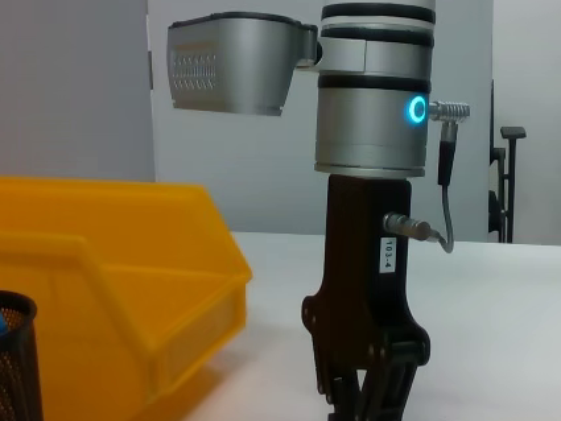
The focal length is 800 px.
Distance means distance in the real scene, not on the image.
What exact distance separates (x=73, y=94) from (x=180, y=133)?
188mm

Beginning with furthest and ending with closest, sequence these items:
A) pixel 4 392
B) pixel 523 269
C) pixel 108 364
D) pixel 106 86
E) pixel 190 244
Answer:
pixel 106 86, pixel 523 269, pixel 190 244, pixel 108 364, pixel 4 392

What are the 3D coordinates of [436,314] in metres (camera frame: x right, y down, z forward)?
(0.124, 0.083, 0.638)

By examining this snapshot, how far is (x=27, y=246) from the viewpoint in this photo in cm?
44.5

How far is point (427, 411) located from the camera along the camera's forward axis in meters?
0.48

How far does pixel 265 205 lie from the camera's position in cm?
96.6

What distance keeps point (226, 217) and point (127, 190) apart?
1.328ft

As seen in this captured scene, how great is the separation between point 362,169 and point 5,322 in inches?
6.98

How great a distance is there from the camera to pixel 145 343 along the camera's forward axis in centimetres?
43.8

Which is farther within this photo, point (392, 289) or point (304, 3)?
point (304, 3)

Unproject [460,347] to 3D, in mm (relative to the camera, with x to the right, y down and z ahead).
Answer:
(128, 98, 574)

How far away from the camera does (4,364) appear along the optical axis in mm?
359

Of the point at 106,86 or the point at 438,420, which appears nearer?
the point at 438,420

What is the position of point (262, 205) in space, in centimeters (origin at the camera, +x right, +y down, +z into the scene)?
(-2.2, -0.6, 96.6)

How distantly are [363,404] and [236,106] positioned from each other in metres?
0.16

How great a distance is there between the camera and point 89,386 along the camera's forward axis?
1.516 ft

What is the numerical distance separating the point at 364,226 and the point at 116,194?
25.3 cm

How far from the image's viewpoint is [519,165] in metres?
2.65

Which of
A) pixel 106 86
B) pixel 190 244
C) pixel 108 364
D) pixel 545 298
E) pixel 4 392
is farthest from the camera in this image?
pixel 106 86

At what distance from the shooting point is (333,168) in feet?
1.22

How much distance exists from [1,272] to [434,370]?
0.916 ft

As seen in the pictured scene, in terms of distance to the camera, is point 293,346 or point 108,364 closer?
point 108,364

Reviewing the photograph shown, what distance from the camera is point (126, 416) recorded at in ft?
1.51
